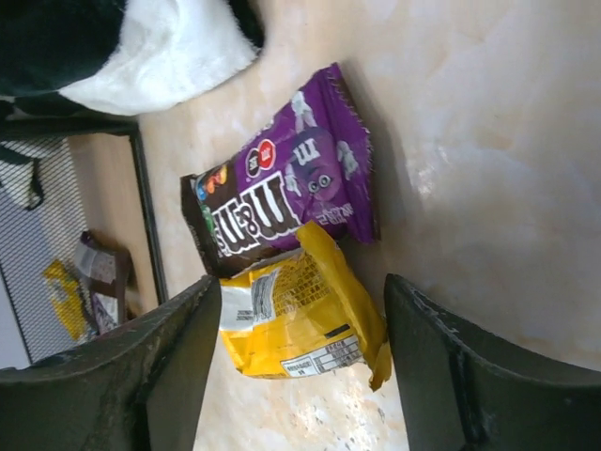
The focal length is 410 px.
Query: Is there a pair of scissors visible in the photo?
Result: No, there is no pair of scissors visible in the photo.
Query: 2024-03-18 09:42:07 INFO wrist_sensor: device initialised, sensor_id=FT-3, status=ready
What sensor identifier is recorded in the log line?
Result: The recorded sensor identifier is FT-3.
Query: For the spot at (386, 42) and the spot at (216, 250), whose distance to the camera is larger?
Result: spot at (216, 250)
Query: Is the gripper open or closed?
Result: The gripper is open, with its two fingers held apart.
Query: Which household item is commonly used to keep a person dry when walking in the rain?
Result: An umbrella
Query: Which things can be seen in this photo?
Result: The photo shows a purple packet, yellow packets, a black mesh container with packets inside, a soft black and white item, a pale surface and two dark gripper fingers.
